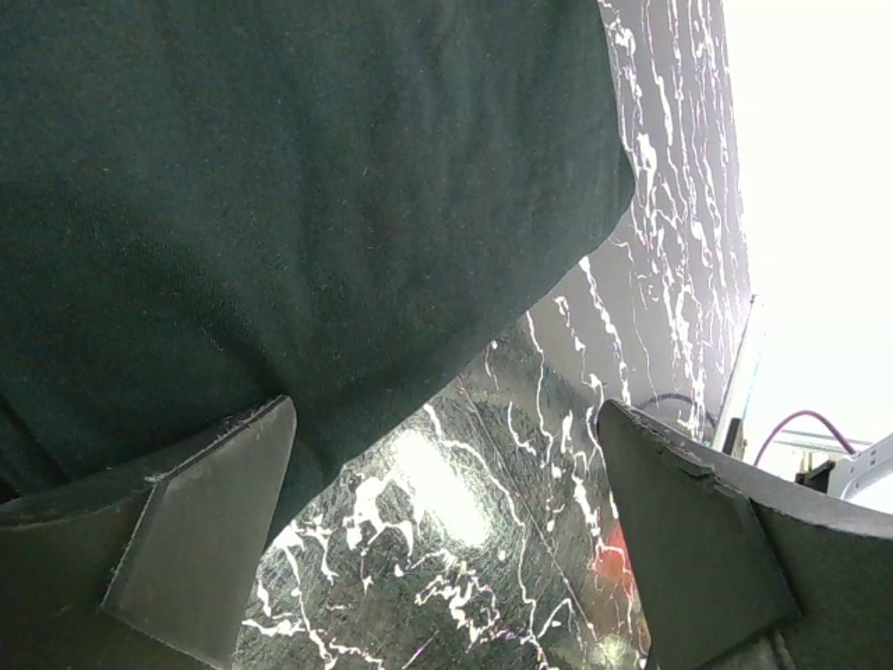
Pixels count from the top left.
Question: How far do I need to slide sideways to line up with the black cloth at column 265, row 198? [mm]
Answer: To be in line with the black cloth at column 265, row 198, the fingertips should slide 48 millimetres to the left.

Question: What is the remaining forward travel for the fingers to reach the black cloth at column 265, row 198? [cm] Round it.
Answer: Only counting the approach direction, the black cloth at column 265, row 198 is forward of the fingertip plane by 4 centimetres.

